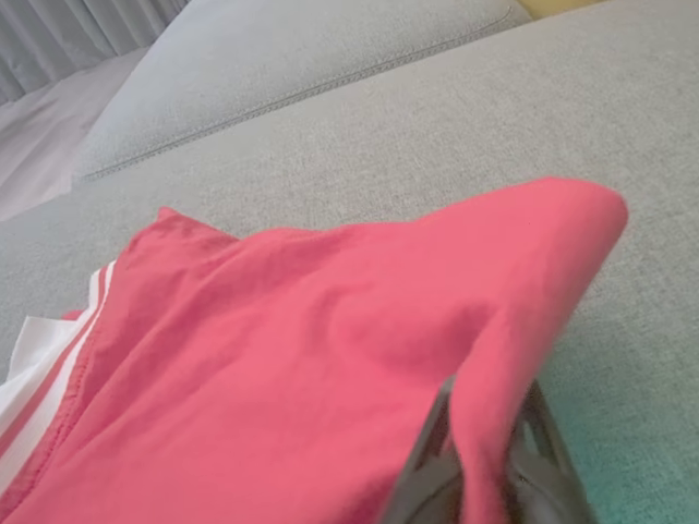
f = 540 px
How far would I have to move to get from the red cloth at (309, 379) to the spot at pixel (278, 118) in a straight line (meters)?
0.286 meters.
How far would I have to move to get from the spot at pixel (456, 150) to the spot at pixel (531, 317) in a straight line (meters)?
0.182 meters.
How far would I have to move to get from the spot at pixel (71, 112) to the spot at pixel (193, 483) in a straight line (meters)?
2.965 meters.
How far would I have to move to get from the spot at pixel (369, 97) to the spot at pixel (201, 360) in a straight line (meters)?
0.246 meters.
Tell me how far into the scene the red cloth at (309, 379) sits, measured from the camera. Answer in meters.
0.148 meters.
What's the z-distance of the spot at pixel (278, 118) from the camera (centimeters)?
40.3 centimeters.
